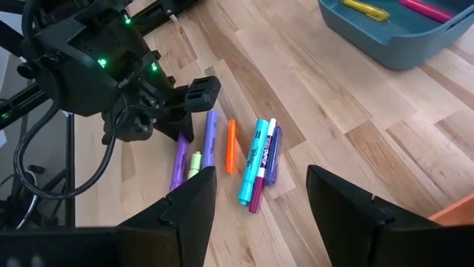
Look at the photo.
Left or right: which way must the jaws travel to line up with the purple marker located at (181, 150)? Left, no doubt.
right shift needed to reach the blue bin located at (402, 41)? Reply YES or NO. YES.
need the TCP aimed at the blue bin, camera frame up or down? Up, in its own frame.
How far in the gripper's pointing direction does the blue bin lie beyond the fingertips? Something like 195 mm.
Fingertips to the teal marker located at (255, 152), what's the distance? 223 mm, roughly.
